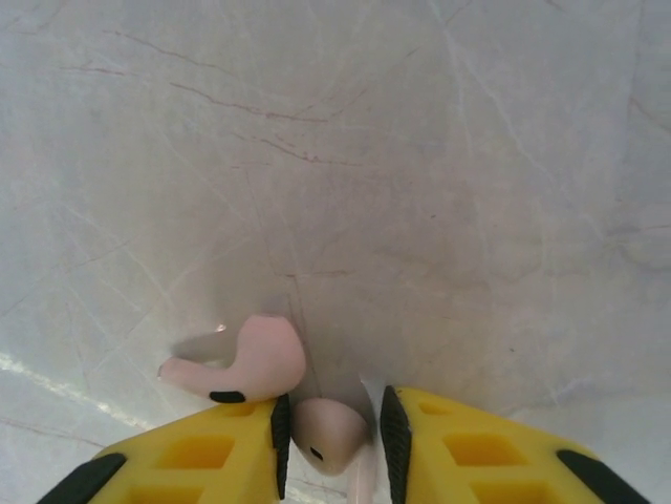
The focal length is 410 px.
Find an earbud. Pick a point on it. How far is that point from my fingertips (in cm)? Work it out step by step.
Where the fingertips would meet: pixel (337, 409), depth ≈ 9.3 cm
Earbud: pixel (266, 370), depth ≈ 8.0 cm
Forward = object depth − fingertip depth = 8.0 − 9.3 = -1.3 cm
Right of the fingertips ≈ -1.4 cm
Down from the fingertips ≈ -1.2 cm
Total distance = √(forward² + right² + down²) = √((-1.3)² + (-1.4)² + (-1.2)²) = 2.3 cm
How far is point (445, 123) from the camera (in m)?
0.072
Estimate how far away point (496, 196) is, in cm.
7.5
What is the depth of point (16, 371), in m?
0.098
